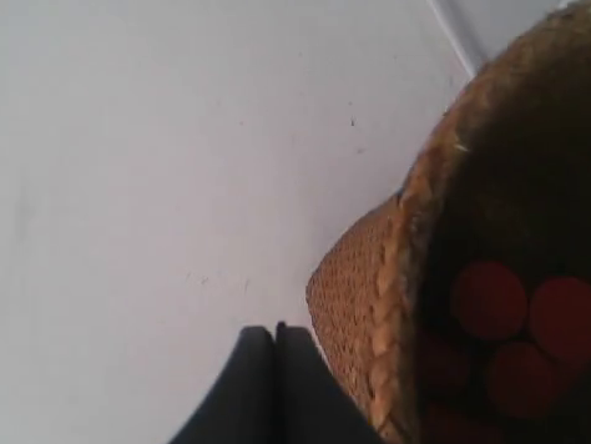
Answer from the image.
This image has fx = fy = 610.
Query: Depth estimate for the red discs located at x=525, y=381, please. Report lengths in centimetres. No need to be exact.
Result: ~38 centimetres
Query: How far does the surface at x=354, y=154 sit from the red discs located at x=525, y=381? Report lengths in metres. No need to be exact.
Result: ~0.18 metres
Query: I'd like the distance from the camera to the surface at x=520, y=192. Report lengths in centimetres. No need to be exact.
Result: ~44 centimetres
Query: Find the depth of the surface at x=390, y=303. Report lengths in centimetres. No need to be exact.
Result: ~17 centimetres
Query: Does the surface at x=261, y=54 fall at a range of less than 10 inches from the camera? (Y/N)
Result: N
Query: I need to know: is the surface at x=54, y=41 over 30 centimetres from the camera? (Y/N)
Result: Y
